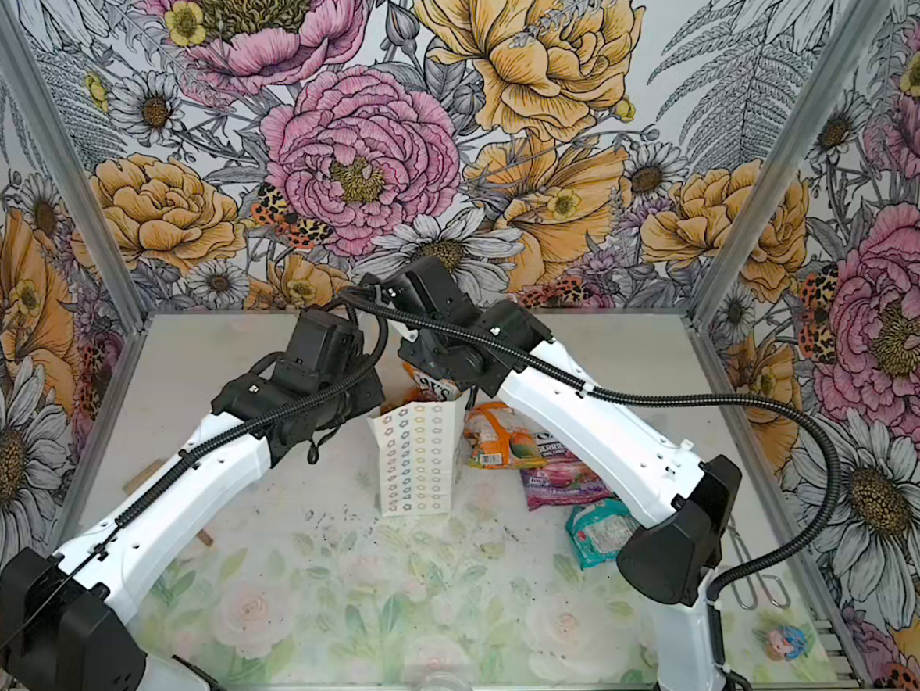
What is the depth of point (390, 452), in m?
0.804
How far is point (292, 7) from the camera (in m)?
0.838
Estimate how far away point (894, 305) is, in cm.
80.0
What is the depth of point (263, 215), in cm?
109.3
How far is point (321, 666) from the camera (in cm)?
81.3
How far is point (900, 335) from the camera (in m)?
0.793
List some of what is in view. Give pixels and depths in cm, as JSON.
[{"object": "small colourful toy", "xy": [787, 644], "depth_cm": 77.4}]
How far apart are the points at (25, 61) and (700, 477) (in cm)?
102.6
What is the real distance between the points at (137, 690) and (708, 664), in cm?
54.8
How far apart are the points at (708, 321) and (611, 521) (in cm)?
61.3
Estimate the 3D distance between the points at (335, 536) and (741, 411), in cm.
81.1
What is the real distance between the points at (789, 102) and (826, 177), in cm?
13.3
